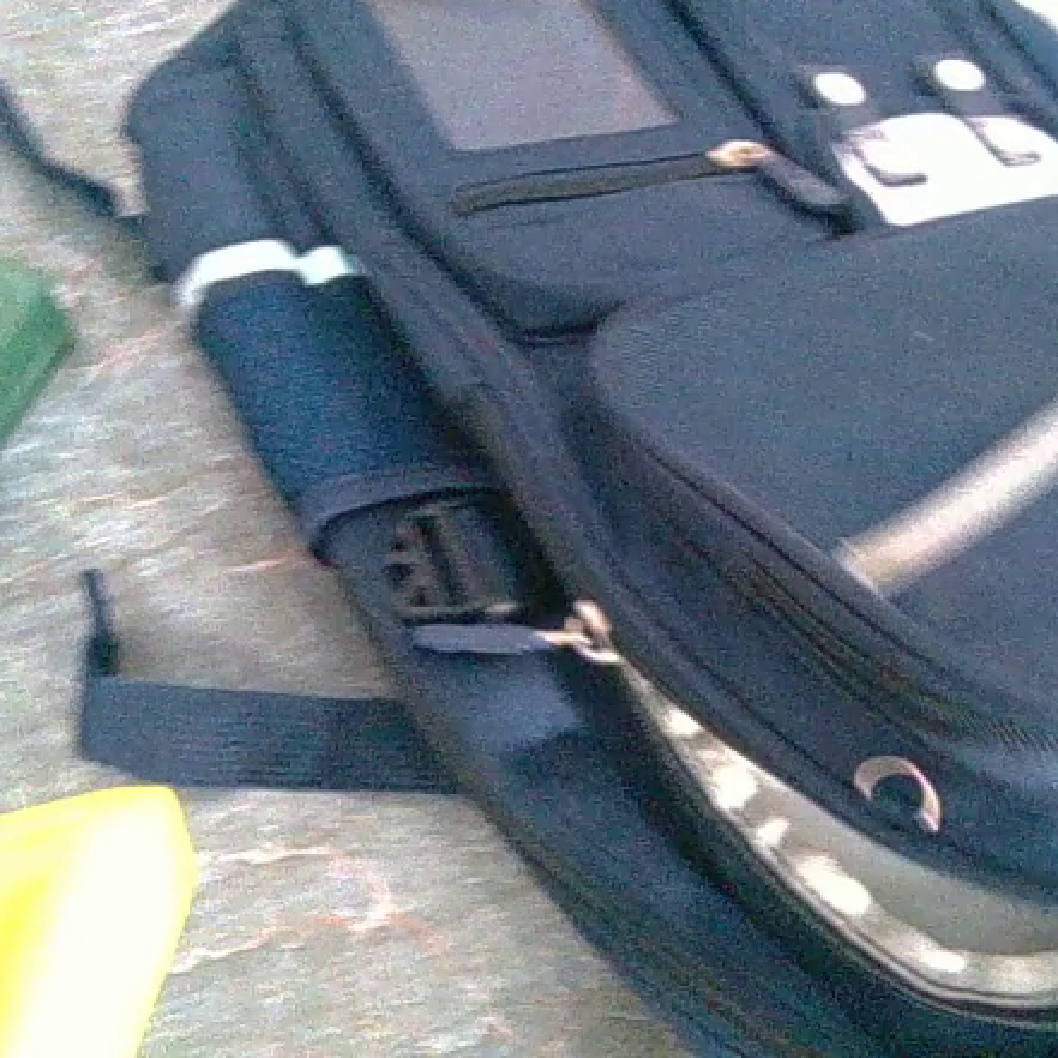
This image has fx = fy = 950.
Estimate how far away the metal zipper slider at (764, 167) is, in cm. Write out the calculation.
True size: about 4.4 cm
Opposite edges: (717, 145), (845, 205)
Apparent size = sqrt((845 - 717)^2 + (205 - 145)^2) = 141 px
Distance = focal length * true size / apparent size = 950 * 4.4 / 141 = 29.6 cm
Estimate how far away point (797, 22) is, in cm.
33.8
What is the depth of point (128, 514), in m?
0.271
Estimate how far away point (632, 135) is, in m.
0.287
